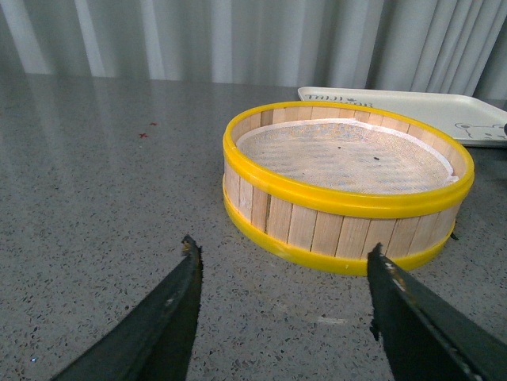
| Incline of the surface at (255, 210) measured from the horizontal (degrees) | 88° |
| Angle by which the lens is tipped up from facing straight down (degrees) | 59° |
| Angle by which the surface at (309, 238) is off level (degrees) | 89° |
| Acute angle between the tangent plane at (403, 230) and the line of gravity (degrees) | 1° |
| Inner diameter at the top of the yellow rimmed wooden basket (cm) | 21.2 cm |
